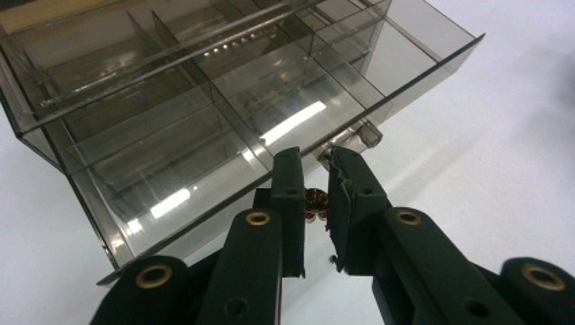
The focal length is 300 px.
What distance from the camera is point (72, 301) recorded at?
0.578 ft

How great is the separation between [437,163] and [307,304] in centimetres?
15.4

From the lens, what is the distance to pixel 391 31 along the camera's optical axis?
216 mm

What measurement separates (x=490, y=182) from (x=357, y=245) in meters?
0.218

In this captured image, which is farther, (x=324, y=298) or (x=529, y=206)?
(x=529, y=206)

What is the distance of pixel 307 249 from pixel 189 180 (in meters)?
0.098

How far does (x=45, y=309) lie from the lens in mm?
173

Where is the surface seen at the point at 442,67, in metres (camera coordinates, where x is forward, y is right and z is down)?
(0.162, 0.086, -0.053)

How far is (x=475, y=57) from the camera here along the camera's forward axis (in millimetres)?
313

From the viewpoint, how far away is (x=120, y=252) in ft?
0.350

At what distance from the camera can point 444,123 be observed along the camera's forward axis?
0.868 feet

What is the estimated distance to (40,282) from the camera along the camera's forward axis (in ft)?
0.591

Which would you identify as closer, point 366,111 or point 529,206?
point 366,111

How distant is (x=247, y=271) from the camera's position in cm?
5.6

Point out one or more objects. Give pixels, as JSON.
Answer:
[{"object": "little clear tab handle", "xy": [353, 140]}, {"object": "drawer", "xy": [205, 136]}]

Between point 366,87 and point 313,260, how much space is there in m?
0.168

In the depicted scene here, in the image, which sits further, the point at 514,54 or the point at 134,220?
the point at 514,54

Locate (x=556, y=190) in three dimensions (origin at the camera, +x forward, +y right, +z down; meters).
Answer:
(0.238, 0.220, 0.022)
